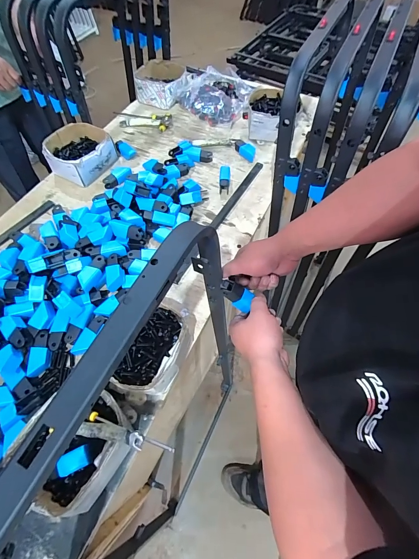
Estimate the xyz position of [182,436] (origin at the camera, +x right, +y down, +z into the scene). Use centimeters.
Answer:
(-11.1, 62.5, 116.4)

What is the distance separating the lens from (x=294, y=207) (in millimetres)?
738

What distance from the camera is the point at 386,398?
9.07 inches

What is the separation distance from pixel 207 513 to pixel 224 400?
14.92 inches

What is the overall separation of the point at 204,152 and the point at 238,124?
0.189 meters

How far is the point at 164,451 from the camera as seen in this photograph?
3.625 ft

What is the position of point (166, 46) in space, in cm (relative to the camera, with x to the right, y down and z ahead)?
(-17.0, -91.1, 109.5)

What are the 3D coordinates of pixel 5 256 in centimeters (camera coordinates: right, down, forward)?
(-44.2, -5.0, 61.2)

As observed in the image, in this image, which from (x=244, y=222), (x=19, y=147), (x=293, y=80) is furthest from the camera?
(x=19, y=147)

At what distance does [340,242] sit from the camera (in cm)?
42.0

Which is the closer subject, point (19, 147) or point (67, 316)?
point (67, 316)

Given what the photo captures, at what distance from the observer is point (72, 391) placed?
0.237 m

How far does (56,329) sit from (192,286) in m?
0.289

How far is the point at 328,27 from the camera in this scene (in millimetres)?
577

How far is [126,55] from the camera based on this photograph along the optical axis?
49.28 inches

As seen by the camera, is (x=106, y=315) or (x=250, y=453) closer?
(x=106, y=315)

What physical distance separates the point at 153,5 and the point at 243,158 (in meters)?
0.741

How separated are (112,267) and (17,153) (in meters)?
0.966

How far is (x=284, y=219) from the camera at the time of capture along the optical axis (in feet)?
2.540

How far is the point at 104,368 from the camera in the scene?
0.249 meters

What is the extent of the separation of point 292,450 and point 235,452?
97.2cm

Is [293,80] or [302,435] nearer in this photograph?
[302,435]

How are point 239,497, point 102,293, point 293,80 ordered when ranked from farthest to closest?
point 239,497
point 102,293
point 293,80
